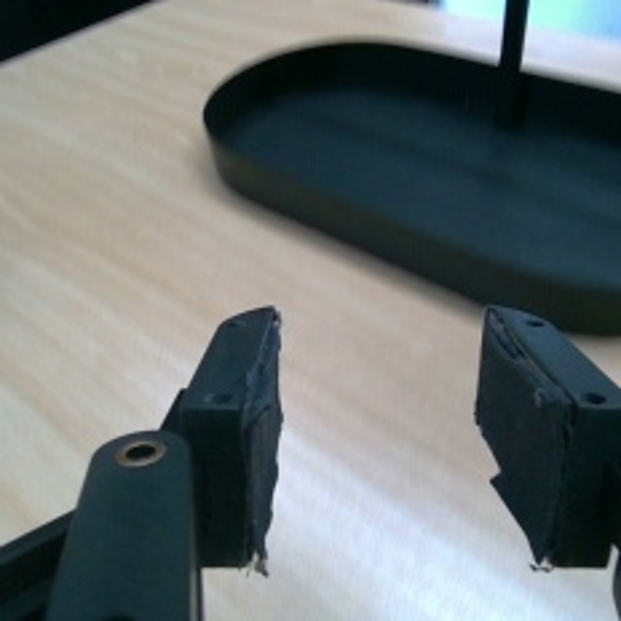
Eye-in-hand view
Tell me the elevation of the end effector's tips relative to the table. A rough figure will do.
0.09 meters
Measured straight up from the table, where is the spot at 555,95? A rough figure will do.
0.02 meters
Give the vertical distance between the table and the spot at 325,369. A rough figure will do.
0.00 meters
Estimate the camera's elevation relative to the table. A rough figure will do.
0.18 meters
